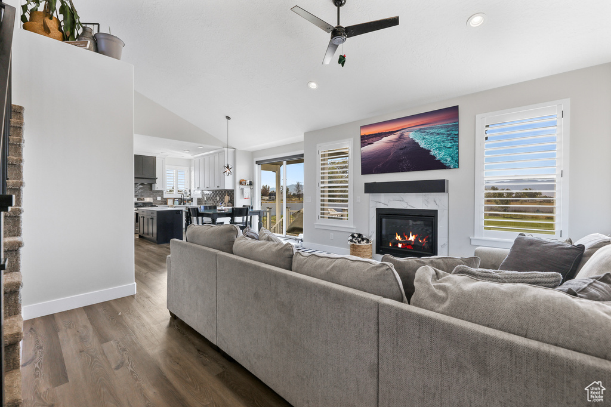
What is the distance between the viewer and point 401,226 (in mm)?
4504

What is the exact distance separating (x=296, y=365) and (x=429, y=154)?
3668mm

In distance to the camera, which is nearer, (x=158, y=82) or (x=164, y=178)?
(x=158, y=82)

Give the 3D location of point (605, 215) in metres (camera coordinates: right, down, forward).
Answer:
(3.10, 0.13, 2.89)

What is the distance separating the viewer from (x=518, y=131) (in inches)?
134

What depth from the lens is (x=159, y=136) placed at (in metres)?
6.25

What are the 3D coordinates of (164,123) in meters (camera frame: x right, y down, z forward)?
(-3.18, -1.80, 6.31)

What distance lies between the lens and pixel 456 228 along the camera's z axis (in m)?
3.89

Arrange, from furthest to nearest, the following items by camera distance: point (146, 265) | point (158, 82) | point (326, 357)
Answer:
1. point (158, 82)
2. point (146, 265)
3. point (326, 357)

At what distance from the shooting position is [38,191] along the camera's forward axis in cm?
255

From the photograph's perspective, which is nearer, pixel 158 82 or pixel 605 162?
pixel 605 162

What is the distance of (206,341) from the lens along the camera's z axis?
212 centimetres

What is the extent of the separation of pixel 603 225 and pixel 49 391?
4.81 metres

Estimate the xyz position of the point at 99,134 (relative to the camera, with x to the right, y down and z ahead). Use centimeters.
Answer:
(-214, -72, 290)

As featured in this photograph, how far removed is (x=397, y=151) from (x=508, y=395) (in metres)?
4.02

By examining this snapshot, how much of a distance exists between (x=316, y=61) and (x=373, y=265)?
3.29 metres

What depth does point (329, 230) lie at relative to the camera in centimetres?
541

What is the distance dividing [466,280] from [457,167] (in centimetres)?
333

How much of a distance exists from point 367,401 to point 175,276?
1.89m

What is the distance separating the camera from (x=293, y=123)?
219 inches

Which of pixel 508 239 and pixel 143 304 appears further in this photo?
pixel 508 239

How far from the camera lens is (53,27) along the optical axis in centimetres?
275

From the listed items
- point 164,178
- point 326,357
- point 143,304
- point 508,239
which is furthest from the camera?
point 164,178
